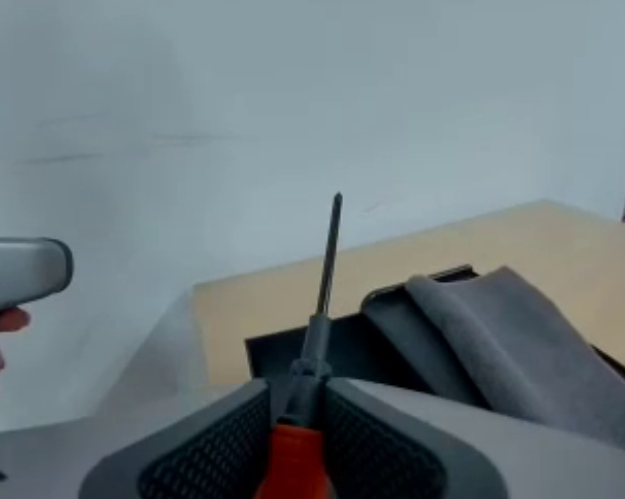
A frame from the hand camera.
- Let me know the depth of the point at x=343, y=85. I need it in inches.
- 17.7 inches
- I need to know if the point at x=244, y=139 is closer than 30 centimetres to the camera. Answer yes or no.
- no
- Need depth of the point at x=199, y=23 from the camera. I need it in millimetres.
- 333 millimetres
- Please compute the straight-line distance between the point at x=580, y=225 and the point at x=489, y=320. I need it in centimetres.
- 62.1 centimetres
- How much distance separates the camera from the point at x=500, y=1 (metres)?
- 0.511 metres
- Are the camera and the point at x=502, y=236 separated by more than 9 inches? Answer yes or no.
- yes
